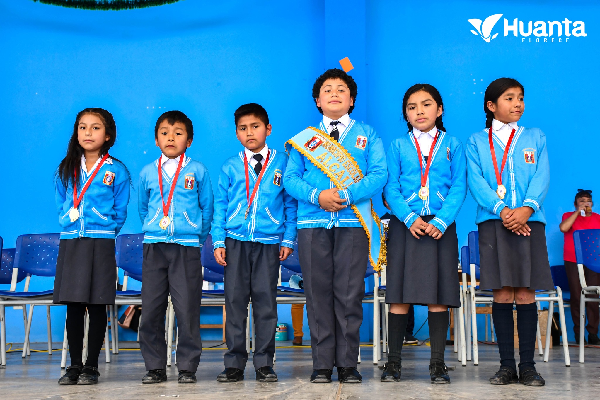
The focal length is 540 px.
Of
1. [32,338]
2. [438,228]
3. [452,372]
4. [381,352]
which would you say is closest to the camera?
[438,228]

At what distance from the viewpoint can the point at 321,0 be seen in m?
5.64

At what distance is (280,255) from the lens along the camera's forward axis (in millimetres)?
2580

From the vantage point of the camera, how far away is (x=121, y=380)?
2516mm

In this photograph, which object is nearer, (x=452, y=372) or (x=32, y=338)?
(x=452, y=372)

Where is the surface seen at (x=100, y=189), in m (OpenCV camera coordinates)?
(-0.96, -0.05, 2.60)

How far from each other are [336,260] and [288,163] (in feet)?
1.71

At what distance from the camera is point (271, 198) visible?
2.59m

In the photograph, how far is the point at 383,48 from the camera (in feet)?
18.4

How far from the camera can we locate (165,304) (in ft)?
8.38

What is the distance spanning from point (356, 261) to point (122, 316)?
3.71 m

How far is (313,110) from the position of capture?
18.1 ft

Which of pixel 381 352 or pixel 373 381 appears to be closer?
pixel 373 381

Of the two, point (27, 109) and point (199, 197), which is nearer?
point (199, 197)

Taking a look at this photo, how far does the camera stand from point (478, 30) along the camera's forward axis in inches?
222

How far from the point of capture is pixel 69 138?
18.7 ft

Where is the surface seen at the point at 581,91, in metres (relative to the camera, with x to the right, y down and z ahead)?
(2.91, -1.12, 5.55)

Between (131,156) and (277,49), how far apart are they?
6.20ft

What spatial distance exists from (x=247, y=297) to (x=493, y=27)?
447 cm

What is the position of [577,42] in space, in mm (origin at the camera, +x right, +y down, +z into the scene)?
(2886, -1645, 5594)

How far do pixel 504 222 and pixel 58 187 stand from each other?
2.11 m

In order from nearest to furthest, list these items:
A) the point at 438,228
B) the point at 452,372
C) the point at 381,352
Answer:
1. the point at 438,228
2. the point at 452,372
3. the point at 381,352

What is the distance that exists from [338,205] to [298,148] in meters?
0.36
